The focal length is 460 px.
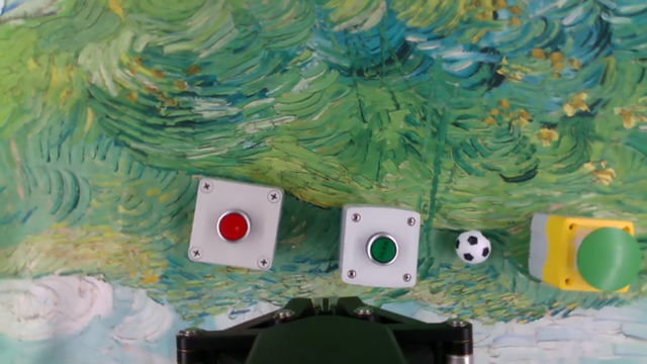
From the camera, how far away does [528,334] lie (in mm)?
507

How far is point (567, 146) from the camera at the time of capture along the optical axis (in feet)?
1.648

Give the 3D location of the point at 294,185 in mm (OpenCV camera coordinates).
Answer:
(-35, -3, 489)

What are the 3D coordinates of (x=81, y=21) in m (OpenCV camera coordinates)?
(-0.254, -0.172, 0.472)

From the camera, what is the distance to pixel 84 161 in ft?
1.566

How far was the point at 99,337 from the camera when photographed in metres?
0.483

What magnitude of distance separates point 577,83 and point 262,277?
0.403m

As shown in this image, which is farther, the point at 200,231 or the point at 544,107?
the point at 544,107

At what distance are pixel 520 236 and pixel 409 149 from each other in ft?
0.509

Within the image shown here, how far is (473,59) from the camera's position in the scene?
0.494 metres

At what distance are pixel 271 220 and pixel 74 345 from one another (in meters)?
0.266

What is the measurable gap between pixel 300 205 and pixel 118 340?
23.9 cm

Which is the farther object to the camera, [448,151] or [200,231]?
[448,151]

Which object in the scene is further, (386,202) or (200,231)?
(386,202)

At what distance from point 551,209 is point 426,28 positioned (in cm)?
24.0

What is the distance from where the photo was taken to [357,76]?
48.8cm

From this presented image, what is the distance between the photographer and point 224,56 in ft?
1.571

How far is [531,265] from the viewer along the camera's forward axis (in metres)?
0.498

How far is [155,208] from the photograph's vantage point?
1.581ft

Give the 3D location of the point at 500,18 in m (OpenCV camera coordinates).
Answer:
(0.187, -0.183, 0.494)

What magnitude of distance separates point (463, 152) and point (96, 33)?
0.405 meters
